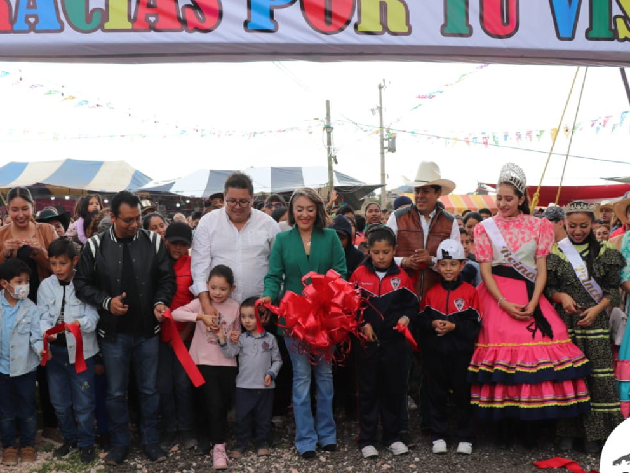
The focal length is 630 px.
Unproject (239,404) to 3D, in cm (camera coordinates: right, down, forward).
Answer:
(-54, 120, 450)

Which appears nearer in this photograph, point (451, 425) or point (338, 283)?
point (338, 283)

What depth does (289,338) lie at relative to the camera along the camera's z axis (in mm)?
4472

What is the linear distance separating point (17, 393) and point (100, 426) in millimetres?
637

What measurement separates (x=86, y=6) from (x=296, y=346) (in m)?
2.69

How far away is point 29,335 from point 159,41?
2.21 meters

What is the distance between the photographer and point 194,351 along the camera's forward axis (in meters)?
4.53

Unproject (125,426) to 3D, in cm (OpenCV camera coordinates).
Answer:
(-133, 134, 440)

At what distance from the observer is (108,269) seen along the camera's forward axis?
4.32 m

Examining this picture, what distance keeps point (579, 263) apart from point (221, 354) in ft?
8.60

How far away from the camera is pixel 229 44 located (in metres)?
4.29

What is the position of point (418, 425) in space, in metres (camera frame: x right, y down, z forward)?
(0.83, 1.52, 5.04)

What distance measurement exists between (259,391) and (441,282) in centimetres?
156

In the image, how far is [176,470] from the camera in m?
4.22

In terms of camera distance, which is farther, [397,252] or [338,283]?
[397,252]

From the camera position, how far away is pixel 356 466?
4.25m

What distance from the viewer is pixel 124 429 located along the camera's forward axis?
14.4 ft

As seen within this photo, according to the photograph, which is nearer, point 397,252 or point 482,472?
point 482,472

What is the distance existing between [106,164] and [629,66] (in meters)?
22.7

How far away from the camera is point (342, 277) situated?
14.8 feet

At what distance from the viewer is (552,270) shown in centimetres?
447
